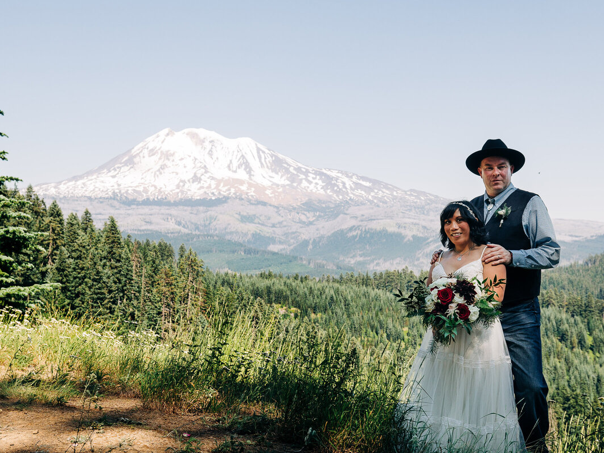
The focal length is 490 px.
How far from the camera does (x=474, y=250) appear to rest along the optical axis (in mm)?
4246

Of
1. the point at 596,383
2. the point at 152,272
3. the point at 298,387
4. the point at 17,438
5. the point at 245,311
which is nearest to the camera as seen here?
the point at 17,438

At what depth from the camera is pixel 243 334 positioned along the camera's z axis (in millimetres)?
5904

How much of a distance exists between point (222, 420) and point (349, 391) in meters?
1.09

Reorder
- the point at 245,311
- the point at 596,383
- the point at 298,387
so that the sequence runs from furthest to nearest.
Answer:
the point at 596,383 > the point at 245,311 > the point at 298,387

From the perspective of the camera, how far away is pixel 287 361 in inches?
185

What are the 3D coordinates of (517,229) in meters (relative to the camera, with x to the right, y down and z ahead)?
(1.90, 0.03, 4.34)

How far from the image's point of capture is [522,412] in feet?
13.1

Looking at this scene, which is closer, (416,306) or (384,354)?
(416,306)

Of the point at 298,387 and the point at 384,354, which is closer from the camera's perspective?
the point at 298,387

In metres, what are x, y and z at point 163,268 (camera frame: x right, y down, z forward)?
(-16.04, 4.84, 57.10)

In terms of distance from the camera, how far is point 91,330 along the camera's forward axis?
6327 mm

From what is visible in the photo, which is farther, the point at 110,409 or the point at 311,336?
the point at 311,336

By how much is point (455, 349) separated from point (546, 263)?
39.5 inches

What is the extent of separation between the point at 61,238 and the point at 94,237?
607 cm

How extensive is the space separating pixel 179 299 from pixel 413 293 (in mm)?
35130

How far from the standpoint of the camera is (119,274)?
149 ft

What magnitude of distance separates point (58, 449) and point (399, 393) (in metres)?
2.61

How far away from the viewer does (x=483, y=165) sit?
4643 mm

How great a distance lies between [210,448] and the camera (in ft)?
11.5

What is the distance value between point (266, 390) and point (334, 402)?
877 millimetres

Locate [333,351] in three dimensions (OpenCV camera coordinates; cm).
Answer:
(29, 116, 460)

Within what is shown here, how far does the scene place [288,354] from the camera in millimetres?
5160
